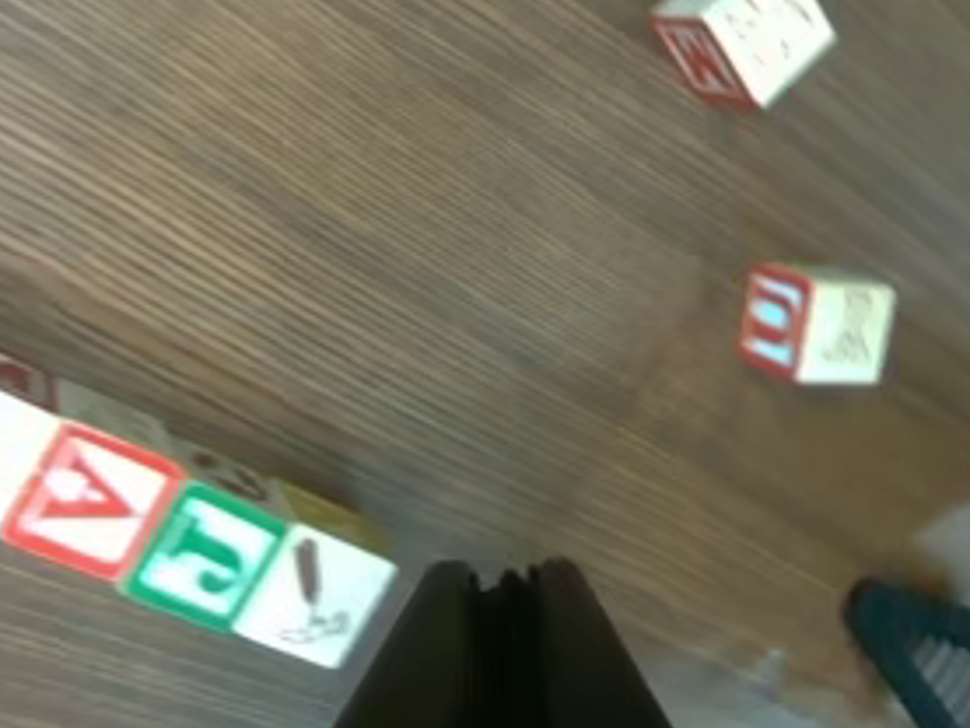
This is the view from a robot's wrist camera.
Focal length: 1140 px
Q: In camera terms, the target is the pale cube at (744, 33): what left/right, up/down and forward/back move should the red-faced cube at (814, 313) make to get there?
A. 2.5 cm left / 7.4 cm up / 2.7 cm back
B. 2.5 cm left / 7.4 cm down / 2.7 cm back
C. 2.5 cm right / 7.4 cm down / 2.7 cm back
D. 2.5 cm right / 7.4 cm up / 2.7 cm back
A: A
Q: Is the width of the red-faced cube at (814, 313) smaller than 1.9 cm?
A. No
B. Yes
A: A
